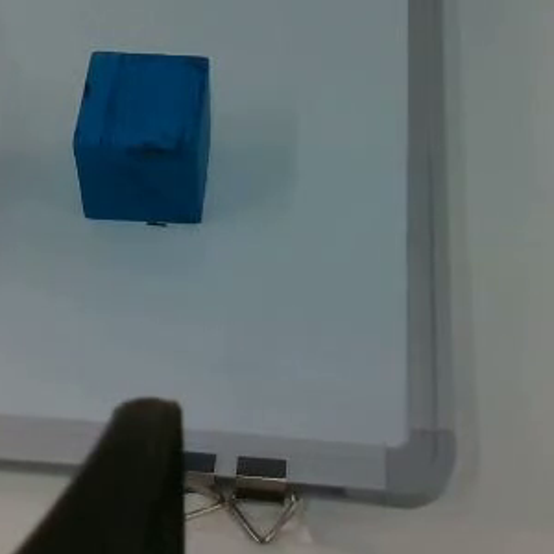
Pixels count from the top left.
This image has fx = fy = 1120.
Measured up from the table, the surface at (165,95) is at 6 cm.
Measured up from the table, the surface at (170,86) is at 6 cm.
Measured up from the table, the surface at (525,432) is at 0 cm.
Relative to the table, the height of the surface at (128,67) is 6 cm.
